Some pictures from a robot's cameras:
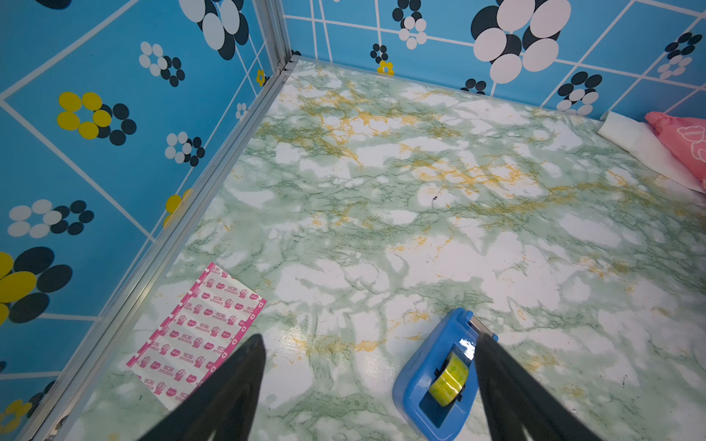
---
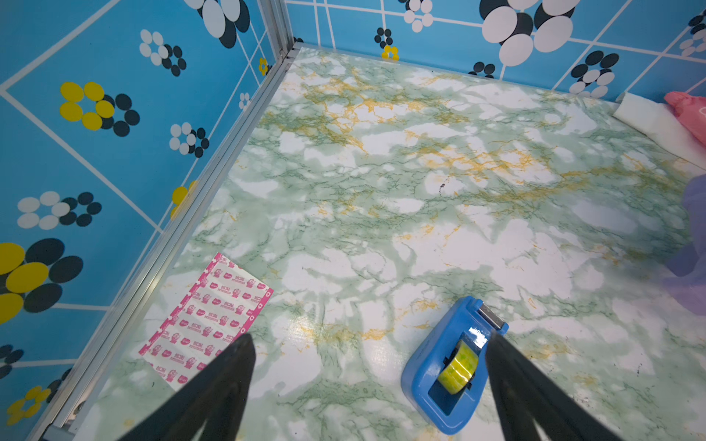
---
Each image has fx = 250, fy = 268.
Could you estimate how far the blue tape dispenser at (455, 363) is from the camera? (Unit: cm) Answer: 22.2 centimetres.
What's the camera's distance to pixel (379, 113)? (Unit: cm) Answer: 43.8 centimetres.
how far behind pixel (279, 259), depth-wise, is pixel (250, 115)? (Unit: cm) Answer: 13.0 centimetres.
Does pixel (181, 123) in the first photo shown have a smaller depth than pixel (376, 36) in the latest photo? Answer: Yep.
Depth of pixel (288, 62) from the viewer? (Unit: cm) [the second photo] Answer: 50.9 centimetres.
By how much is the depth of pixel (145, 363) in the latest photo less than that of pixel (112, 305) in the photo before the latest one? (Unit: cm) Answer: 6.1 centimetres.
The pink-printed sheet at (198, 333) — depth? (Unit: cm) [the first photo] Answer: 27.7 centimetres.
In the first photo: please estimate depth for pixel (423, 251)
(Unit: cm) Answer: 34.0 centimetres.
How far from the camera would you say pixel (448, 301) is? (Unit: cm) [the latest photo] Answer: 30.0 centimetres.
